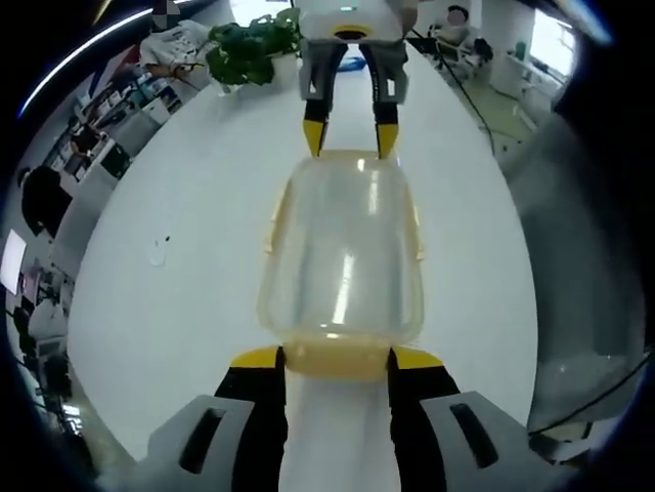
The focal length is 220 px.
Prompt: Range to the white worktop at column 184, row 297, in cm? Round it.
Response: 25 cm

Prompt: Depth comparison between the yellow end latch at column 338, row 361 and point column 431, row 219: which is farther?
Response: point column 431, row 219

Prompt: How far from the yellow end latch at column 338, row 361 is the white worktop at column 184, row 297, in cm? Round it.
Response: 26 cm

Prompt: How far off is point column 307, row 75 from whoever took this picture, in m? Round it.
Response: 0.16 m

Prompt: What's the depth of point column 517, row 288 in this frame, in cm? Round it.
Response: 20 cm

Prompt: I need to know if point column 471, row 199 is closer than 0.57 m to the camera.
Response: yep

